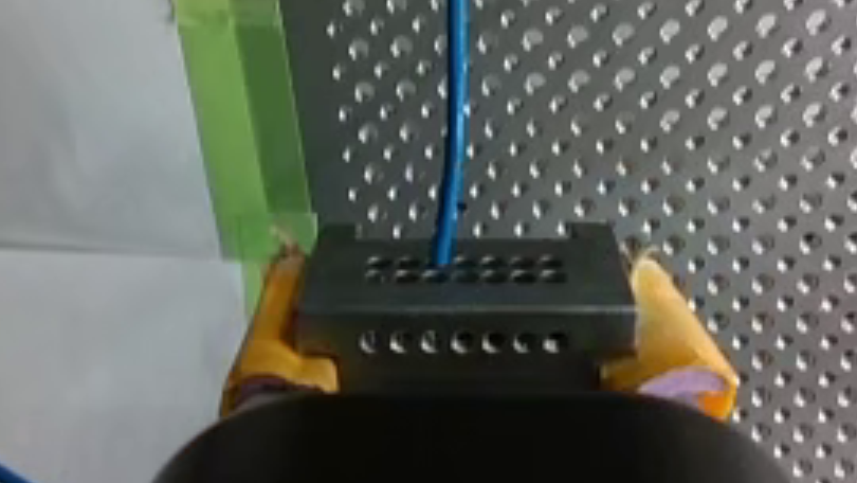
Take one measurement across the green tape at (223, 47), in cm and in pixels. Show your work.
Physical size ≈ 4.9 cm
Edge pixels: (185, 54), (285, 36)
Size in pixels = √((285 - 185)² + (54 - 36)²) = 102 px
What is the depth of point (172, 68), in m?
0.453
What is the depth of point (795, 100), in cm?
41.9
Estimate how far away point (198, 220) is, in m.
0.478
